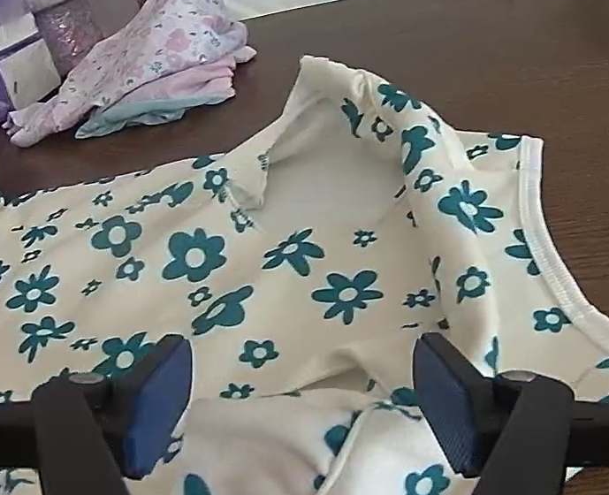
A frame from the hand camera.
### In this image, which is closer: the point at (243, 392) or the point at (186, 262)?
the point at (243, 392)

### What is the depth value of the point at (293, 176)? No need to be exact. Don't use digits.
thirty-five centimetres

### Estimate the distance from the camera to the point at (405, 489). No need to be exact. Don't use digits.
sixteen centimetres

